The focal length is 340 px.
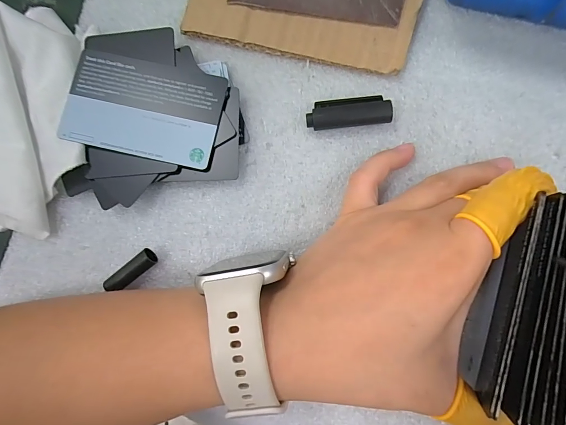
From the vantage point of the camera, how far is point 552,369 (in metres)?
0.118

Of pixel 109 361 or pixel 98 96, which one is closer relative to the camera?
pixel 109 361

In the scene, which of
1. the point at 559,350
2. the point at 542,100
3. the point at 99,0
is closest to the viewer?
the point at 559,350

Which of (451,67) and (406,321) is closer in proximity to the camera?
(406,321)

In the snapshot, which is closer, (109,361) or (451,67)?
(109,361)

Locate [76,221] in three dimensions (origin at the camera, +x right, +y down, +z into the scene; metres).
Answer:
(-0.117, 0.005, 0.191)

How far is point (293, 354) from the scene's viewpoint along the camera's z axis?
12.6 centimetres

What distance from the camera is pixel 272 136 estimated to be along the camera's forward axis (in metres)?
0.191

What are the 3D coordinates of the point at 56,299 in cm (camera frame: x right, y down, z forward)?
(-11.8, 4.5, 17.5)

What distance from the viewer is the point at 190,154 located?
0.593ft

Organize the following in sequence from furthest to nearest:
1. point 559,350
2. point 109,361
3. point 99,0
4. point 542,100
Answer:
point 99,0, point 542,100, point 109,361, point 559,350

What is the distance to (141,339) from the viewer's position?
0.184 meters

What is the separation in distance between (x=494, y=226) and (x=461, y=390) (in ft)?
0.218

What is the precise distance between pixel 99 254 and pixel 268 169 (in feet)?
0.350

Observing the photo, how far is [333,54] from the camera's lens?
18.9cm

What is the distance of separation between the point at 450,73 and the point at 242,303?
0.545 feet

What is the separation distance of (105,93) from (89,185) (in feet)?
0.167

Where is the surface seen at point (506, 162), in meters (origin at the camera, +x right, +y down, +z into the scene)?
(0.112, -0.025, 0.169)

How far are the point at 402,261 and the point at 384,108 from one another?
0.090 meters

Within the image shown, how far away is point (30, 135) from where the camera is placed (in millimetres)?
189

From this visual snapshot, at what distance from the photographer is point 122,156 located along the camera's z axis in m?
0.182

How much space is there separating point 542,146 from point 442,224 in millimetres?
95

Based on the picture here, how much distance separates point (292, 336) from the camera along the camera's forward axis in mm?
127
